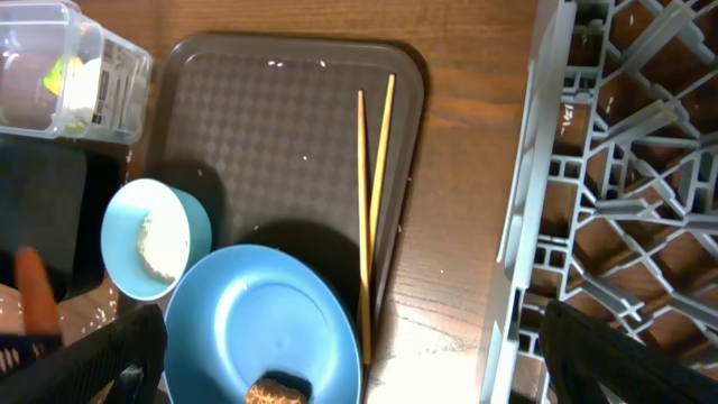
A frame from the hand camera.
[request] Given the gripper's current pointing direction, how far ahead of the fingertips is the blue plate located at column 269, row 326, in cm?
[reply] Roughly 20.3 cm.
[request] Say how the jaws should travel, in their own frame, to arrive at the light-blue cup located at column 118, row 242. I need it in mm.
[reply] Left 258 mm, down 133 mm and forward 262 mm.
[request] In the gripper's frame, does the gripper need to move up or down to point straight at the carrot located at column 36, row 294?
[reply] Down.
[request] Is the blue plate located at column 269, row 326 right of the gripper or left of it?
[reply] Left.
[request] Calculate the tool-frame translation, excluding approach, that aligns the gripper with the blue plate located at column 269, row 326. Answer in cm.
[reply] Left 8.6 cm and down 19.1 cm.
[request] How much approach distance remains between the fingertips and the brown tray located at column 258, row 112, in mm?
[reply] Roughly 306 mm.
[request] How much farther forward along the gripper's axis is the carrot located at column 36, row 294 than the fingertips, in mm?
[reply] Roughly 189 mm.
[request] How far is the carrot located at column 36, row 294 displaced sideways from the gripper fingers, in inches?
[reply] Left 11.5 in.
